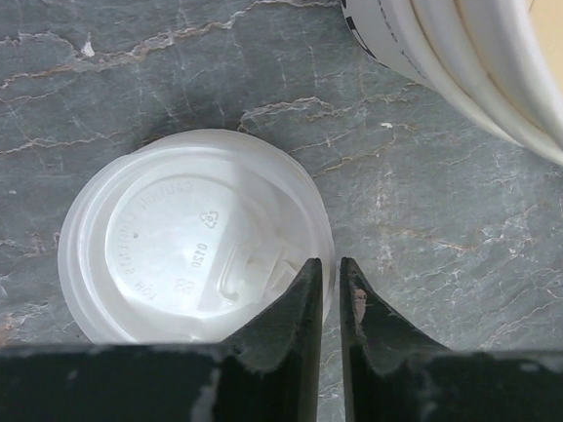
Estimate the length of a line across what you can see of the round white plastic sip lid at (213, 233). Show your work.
Physical span ≈ 9.9 cm
Endpoints: (59, 264), (325, 212)
Apparent span = √((325 − 59)² + (264 − 212)²) = 271 px
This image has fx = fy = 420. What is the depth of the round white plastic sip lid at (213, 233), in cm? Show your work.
Distance = focal length × physical span ÷ apparent span = 420 × 9.9 ÷ 271 = 15.3 cm
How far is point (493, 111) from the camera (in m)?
0.063
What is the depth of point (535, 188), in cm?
21.3
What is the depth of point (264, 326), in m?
0.087
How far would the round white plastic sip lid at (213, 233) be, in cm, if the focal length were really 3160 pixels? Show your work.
Distance = focal length × physical span ÷ apparent span = 3160 × 9.9 ÷ 271 = 115.4 cm
